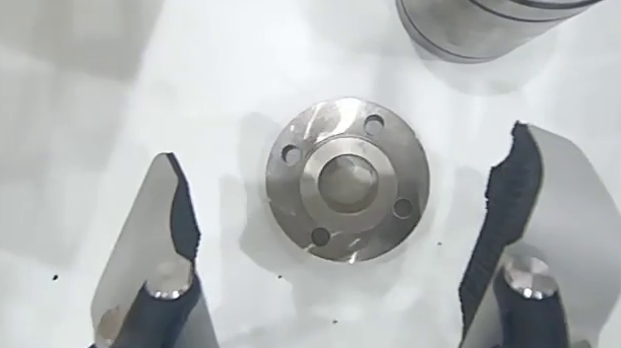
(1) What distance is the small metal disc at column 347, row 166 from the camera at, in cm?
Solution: 17.1
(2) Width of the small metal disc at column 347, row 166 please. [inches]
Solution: 2.2
